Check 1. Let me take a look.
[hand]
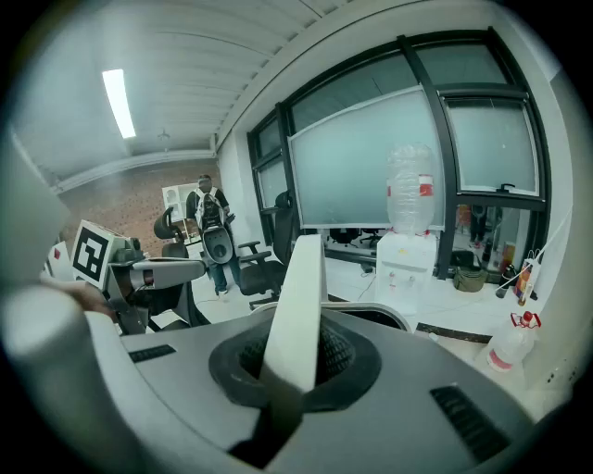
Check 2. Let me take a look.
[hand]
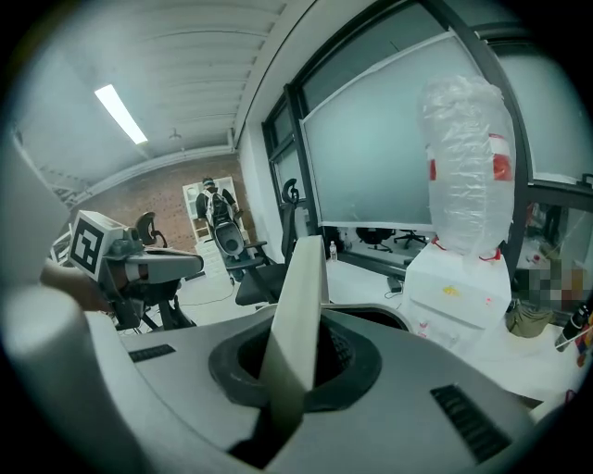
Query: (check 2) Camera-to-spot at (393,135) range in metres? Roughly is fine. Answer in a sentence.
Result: The distance from the camera to the spot at (393,135) comes out to 0.7m.
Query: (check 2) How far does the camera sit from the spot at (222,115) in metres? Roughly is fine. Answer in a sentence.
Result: The spot at (222,115) sits 1.8m from the camera.
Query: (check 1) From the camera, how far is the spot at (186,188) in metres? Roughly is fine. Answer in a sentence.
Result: The z-distance from the camera to the spot at (186,188) is 2.3m.
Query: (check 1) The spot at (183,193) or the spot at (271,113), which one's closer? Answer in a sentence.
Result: Between the spot at (271,113) and the spot at (183,193), the one more in the foreground is the spot at (271,113).
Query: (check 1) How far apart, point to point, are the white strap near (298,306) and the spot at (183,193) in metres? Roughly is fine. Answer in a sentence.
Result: The distance of the white strap near (298,306) from the spot at (183,193) is about 3.4m.
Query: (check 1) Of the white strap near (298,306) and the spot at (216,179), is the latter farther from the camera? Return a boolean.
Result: true
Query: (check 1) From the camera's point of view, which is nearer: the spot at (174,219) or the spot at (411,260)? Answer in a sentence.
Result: Of the spot at (174,219) and the spot at (411,260), the one in front from the camera's view is the spot at (411,260).
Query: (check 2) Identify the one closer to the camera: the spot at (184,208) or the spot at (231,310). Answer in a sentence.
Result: Between the spot at (184,208) and the spot at (231,310), the lens is nearest to the spot at (231,310).
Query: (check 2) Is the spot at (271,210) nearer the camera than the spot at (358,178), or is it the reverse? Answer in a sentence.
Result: Between the spot at (271,210) and the spot at (358,178), the one that comes first in depth is the spot at (358,178).
